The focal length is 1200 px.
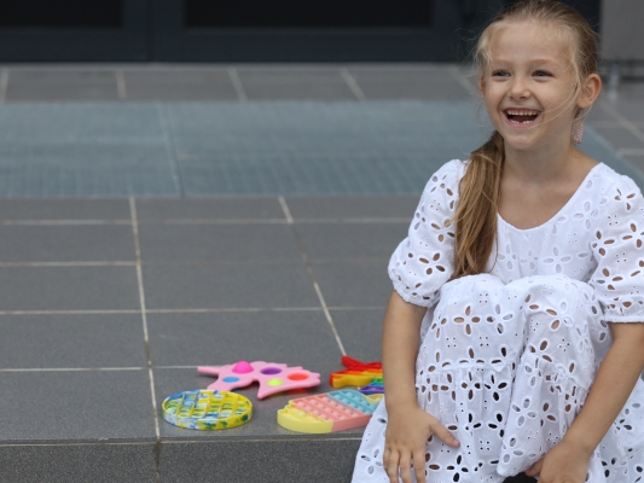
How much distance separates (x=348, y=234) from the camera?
364 centimetres

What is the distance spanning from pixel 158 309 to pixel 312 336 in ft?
1.35

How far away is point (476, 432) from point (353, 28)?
4480mm

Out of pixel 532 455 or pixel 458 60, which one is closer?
pixel 532 455

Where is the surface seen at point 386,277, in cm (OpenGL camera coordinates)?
(17, -10, -327)

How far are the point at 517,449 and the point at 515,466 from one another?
0.04 m

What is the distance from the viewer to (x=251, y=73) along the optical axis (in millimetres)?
6011

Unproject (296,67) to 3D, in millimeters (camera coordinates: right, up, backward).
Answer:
(-131, 898, -6195)

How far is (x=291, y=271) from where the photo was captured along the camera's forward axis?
330 centimetres

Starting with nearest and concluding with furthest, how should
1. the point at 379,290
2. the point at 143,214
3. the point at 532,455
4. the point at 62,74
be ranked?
the point at 532,455
the point at 379,290
the point at 143,214
the point at 62,74

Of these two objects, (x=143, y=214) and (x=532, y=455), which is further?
(x=143, y=214)

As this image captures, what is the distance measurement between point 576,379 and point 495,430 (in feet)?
0.52

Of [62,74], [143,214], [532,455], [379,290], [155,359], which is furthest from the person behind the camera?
[62,74]

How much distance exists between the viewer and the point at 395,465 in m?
1.99

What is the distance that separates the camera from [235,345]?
9.00 feet

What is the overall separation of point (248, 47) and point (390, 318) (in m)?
4.23

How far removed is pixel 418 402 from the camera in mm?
2018

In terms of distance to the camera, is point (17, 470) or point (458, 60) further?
point (458, 60)

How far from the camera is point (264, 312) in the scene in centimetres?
297

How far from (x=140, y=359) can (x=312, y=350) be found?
0.39 m

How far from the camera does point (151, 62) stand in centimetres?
611

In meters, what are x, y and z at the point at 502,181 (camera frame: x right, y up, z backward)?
(0.32, 0.11, -2.15)

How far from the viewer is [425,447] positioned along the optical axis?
1996 mm
